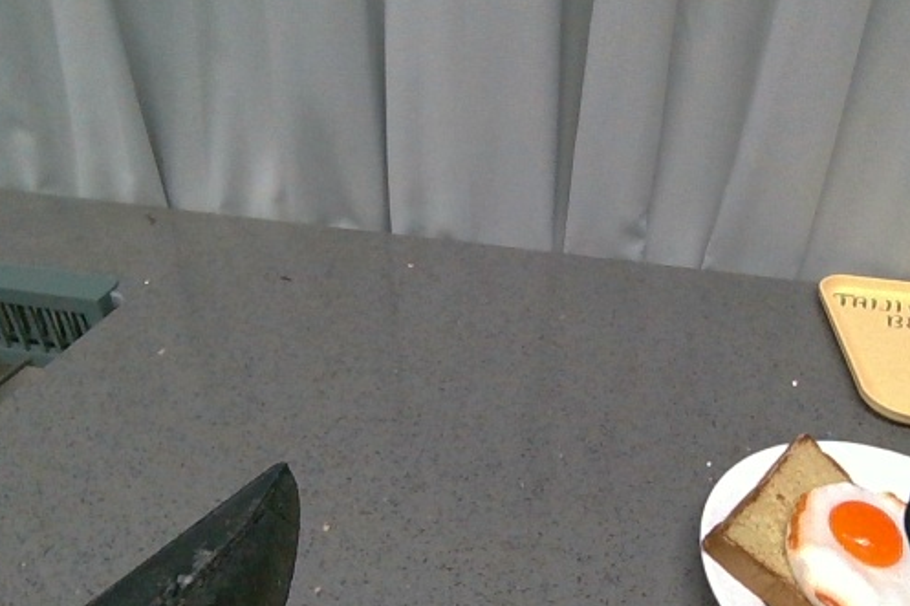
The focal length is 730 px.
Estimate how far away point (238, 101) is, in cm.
73.5
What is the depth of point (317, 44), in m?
0.68
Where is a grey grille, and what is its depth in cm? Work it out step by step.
Position in the image: (17, 301)
Endpoints: (24, 359), (33, 268)
Size in the image = √((33 − 24)² + (359 − 268)²) = 91 px
Physical size ≈ 8.3 cm
Depth = focal length × physical size / size in the image = 730 × 8.3 / 91 = 66.6 cm
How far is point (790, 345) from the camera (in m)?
0.64
